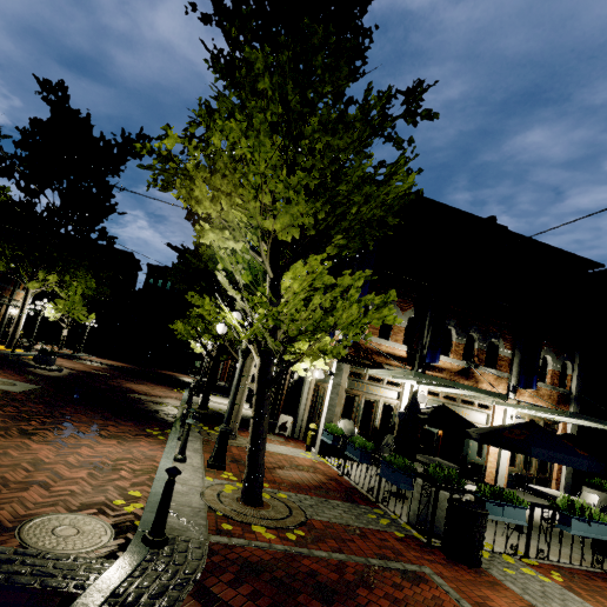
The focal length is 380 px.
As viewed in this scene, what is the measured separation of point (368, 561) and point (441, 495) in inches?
91.0

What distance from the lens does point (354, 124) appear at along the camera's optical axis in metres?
6.19

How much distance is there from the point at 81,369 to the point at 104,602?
891 inches

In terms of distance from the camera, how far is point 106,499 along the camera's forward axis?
5.35 m

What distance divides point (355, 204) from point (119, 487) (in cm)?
604

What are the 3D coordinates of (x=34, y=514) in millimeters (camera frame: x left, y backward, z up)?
(3345, -4409, -2625)

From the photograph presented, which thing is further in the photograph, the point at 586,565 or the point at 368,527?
the point at 586,565

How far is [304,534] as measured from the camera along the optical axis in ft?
18.2

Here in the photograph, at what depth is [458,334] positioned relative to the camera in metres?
14.5

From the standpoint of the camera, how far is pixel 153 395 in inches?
724

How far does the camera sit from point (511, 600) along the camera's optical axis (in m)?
5.19

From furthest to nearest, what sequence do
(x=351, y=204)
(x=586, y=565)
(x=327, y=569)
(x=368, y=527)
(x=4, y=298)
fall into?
(x=4, y=298), (x=586, y=565), (x=368, y=527), (x=351, y=204), (x=327, y=569)

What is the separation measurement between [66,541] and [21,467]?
2532 mm

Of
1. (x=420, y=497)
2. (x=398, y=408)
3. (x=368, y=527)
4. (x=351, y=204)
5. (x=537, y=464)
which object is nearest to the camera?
(x=351, y=204)

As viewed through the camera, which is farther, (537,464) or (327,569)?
(537,464)

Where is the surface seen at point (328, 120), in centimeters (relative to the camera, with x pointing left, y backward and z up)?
(-38, -604, 286)

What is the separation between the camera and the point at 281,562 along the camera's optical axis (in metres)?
4.56

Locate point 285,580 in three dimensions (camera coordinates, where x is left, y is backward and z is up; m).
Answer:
(0.21, -4.16, -3.15)

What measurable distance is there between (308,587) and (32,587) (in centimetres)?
276

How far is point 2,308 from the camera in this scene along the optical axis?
28.5 meters

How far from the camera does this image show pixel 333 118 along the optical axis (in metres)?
6.18

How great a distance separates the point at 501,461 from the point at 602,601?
8.58 meters

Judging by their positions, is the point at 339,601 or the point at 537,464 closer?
the point at 339,601
